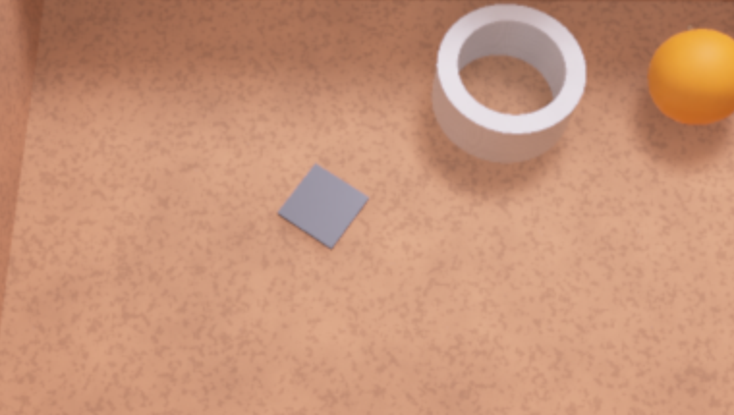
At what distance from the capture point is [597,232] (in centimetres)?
77.7

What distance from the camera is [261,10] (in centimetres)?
83.6

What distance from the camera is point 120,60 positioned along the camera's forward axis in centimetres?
81.5

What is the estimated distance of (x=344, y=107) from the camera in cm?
80.7

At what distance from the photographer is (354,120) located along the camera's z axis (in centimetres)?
80.3

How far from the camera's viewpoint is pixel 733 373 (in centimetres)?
74.2

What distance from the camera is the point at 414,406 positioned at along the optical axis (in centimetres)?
72.6
